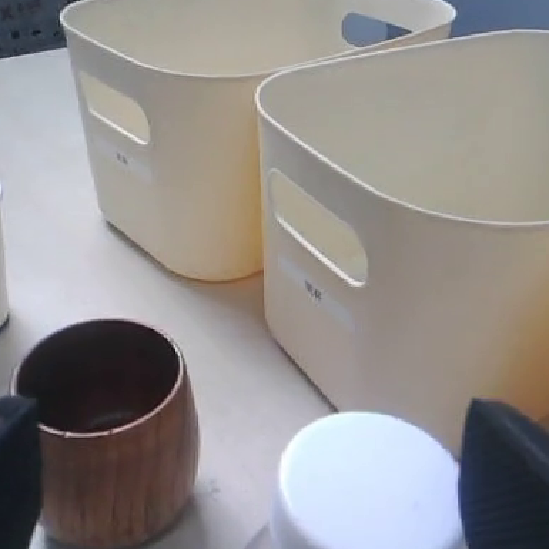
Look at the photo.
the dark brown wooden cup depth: 31.4 cm
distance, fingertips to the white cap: 2.8 cm
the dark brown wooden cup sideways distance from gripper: 6.5 cm to the left
